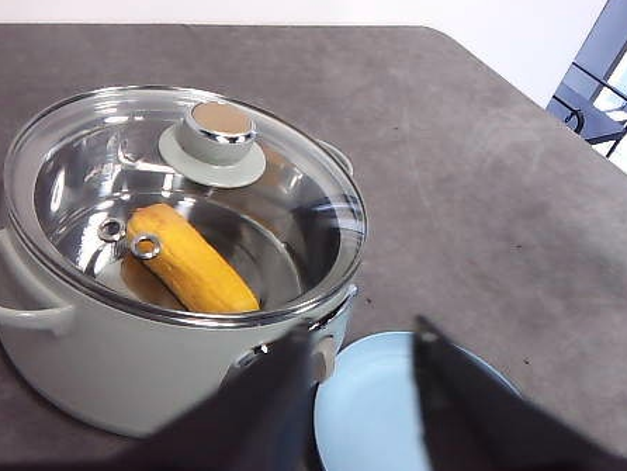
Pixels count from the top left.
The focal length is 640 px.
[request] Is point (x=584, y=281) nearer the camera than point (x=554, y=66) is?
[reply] Yes.
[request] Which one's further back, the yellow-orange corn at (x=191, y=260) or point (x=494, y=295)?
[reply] point (x=494, y=295)
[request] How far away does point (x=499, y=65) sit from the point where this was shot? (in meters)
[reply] 1.48
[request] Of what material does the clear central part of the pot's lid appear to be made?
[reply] The clear central part of the lid appears to be made of glass.
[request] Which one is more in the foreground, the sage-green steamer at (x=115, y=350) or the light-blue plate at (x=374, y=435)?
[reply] sage-green steamer
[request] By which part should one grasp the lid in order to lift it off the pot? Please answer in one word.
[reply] Knob
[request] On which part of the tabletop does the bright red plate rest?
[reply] The plate is light blue rather than red, and it rests on the part of the tabletop nearest the camera, beside the pot.
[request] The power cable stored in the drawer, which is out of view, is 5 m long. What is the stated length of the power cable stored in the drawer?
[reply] 5 m
